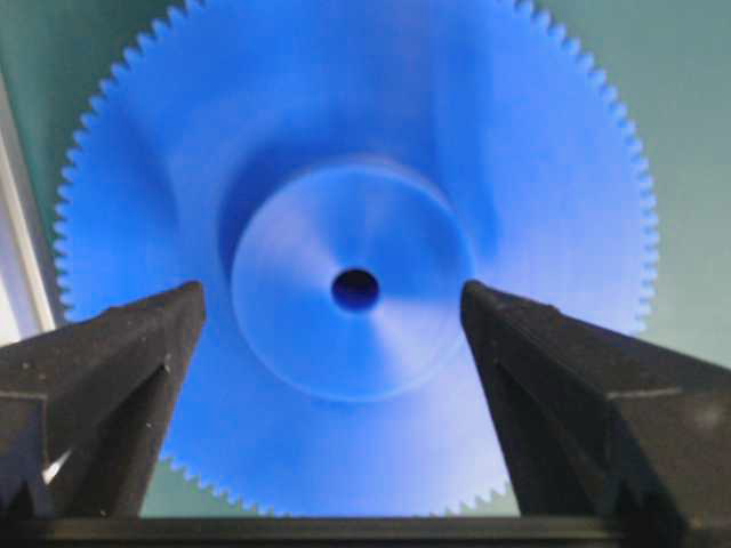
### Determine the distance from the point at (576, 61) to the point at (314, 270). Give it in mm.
79 millimetres

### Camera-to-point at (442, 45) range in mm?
166 millimetres

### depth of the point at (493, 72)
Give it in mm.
169 millimetres

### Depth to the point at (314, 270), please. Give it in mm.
177 millimetres

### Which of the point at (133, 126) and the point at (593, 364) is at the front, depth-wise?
the point at (593, 364)

